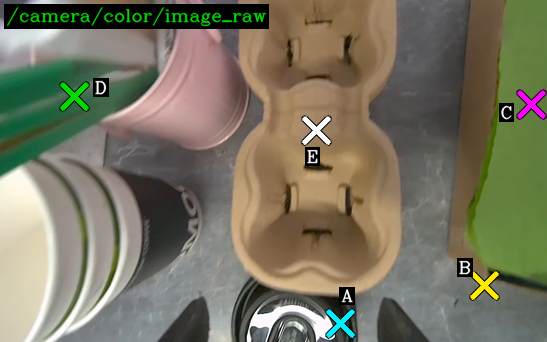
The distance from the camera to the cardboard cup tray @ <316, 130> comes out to 18.4 cm.
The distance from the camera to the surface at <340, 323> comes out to 18.8 cm.
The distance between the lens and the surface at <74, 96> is 11.7 cm.
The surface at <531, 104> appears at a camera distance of 15.3 cm.
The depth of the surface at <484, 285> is 20.5 cm.
